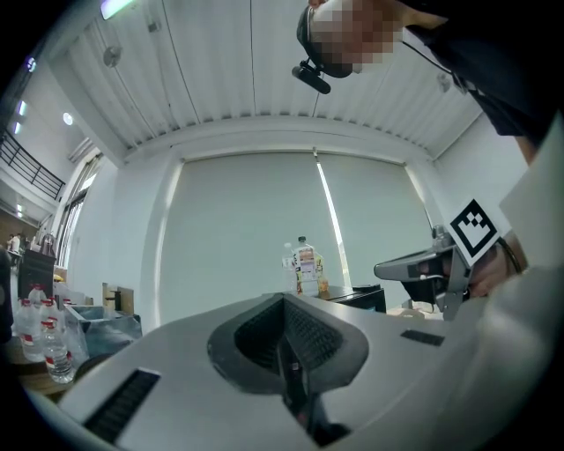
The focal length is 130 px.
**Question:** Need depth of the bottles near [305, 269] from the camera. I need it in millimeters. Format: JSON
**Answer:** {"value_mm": 457}

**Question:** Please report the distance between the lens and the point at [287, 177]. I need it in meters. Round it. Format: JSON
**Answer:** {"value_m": 1.42}

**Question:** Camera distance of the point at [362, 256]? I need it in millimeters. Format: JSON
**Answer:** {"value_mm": 1156}

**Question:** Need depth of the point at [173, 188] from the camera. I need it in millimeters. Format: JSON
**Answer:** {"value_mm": 1294}

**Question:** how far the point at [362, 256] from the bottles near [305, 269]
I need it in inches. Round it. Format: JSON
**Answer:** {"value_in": 40}

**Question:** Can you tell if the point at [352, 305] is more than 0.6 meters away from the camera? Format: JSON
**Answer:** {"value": false}

